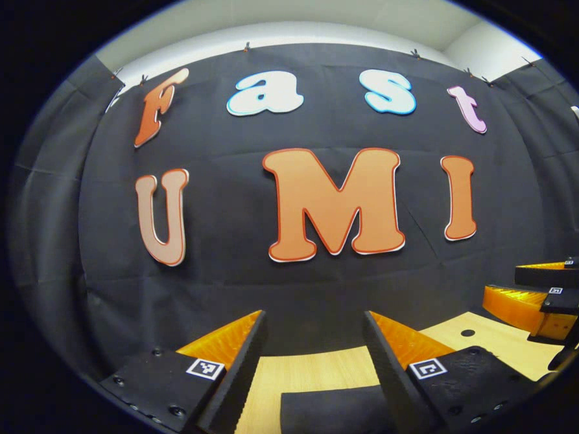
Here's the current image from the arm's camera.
Q1. Give the depth of pixel (366, 166) relative to the camera.
A1. Around 0.485 m.

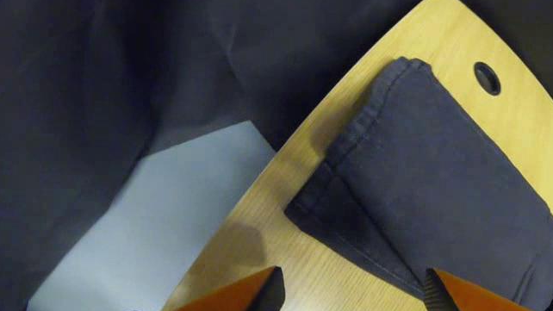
Q2. Give the depth of pixel (450, 14) relative to the camera.
A2. Around 0.267 m.

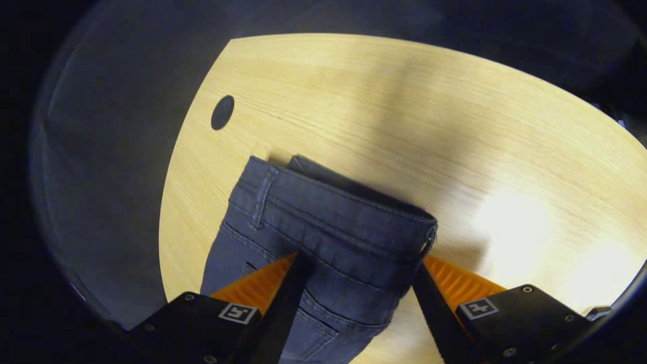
Q3. Give the depth of pixel (510, 266) relative to the camera.
A3. Around 0.104 m.

